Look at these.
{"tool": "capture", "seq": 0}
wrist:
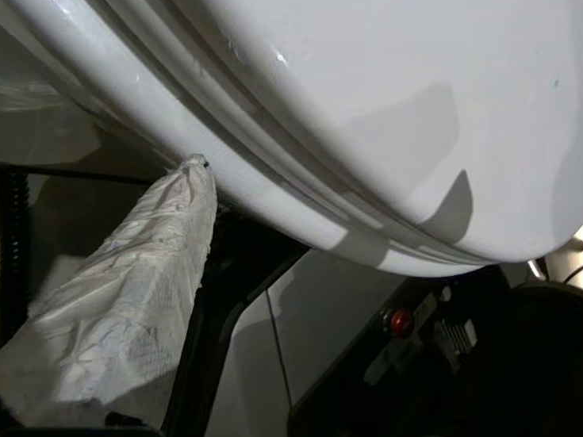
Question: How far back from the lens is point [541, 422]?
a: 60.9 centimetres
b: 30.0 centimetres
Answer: b

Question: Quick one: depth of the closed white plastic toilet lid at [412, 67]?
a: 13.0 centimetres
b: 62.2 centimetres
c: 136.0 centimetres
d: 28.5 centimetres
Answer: a

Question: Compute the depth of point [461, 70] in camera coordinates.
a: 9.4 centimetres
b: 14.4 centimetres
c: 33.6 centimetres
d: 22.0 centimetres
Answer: b

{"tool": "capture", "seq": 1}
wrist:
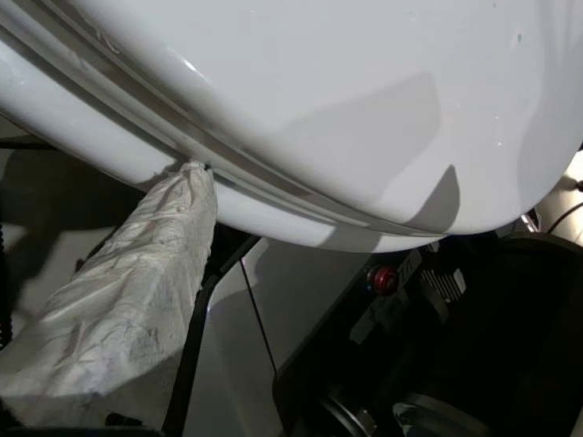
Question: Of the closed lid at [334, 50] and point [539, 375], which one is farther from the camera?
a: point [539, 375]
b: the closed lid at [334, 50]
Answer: a

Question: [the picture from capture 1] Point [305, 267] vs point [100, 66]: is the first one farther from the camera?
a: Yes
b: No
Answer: a

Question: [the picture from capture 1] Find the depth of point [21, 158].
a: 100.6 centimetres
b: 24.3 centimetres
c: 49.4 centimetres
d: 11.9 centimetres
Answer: c

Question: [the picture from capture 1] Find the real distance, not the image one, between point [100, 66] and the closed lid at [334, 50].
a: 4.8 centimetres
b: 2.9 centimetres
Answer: a

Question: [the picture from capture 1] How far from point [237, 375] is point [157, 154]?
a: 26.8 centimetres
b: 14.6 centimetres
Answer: a

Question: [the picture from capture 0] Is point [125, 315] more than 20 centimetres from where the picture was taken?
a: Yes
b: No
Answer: b

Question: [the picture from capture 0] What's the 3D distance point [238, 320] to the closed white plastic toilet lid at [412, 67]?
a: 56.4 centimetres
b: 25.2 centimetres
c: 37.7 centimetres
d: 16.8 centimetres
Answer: b

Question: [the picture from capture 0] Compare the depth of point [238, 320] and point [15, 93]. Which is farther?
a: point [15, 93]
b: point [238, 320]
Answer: a

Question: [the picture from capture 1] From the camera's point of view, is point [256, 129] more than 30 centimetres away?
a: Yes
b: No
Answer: b

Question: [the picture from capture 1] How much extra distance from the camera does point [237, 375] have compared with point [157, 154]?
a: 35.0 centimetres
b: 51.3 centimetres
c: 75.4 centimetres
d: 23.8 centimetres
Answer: d

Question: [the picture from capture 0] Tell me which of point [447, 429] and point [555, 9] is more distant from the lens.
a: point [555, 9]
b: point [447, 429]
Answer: b

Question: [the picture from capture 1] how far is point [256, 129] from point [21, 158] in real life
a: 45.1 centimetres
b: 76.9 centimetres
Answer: a

